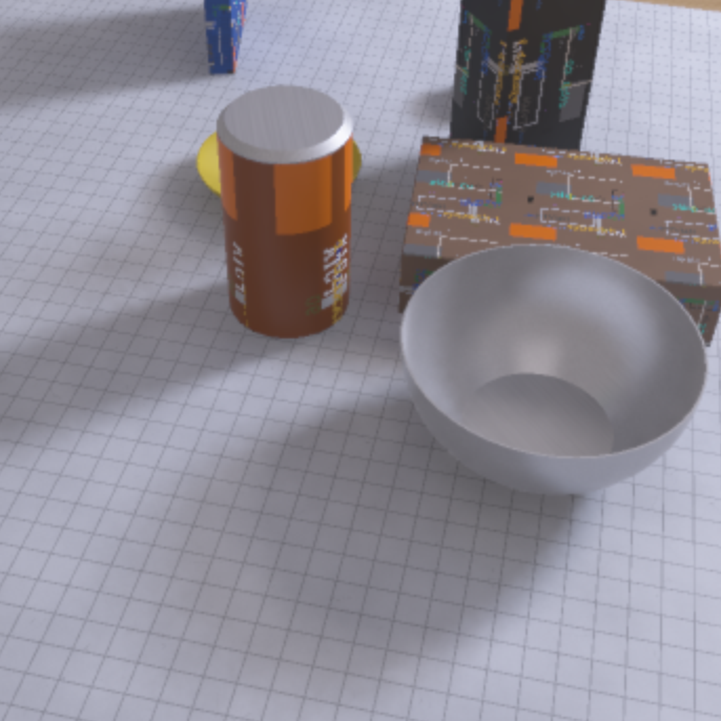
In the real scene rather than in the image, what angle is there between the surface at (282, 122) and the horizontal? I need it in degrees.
0 degrees
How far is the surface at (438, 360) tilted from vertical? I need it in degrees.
36 degrees
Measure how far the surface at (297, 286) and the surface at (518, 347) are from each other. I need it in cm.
11.8 centimeters
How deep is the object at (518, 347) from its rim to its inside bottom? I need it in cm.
5.9 centimeters
